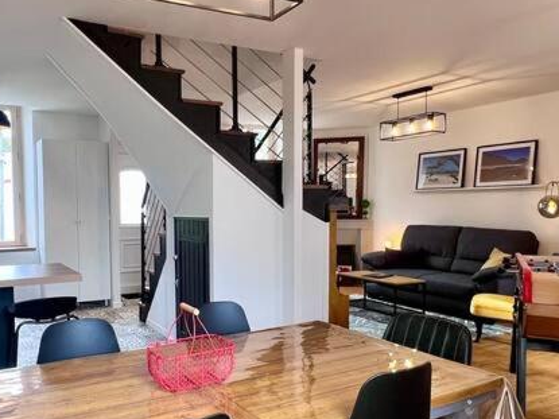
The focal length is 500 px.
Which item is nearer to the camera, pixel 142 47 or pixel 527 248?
pixel 142 47

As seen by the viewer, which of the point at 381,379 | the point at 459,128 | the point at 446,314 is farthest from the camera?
the point at 459,128

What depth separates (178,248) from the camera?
15.0ft

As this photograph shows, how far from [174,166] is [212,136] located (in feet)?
1.57

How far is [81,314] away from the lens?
19.1 ft

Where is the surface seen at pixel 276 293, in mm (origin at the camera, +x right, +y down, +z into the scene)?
(-57, 706, 4208)

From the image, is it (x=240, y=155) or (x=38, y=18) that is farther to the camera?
(x=240, y=155)

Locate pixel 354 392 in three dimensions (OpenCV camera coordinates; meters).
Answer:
(0.23, 0.59, 1.64)

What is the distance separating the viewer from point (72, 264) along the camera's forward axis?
6011 mm

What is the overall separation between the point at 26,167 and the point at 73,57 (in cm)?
312

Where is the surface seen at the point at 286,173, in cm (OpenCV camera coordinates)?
(2, -28, 418)

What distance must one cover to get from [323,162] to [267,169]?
428 cm

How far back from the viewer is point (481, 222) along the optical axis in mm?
6829

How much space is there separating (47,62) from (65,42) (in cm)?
72

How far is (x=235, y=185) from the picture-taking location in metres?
3.95

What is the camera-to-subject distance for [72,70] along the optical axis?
4.00m

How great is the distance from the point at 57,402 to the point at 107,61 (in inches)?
110

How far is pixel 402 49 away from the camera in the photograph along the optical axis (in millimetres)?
4423

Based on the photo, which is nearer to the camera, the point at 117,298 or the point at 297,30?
the point at 297,30

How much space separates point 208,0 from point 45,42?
4.75ft

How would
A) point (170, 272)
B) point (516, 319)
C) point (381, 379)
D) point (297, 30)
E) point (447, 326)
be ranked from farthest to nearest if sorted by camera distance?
point (170, 272) → point (297, 30) → point (516, 319) → point (447, 326) → point (381, 379)

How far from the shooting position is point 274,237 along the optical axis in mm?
4192

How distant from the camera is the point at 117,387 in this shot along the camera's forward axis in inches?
61.2
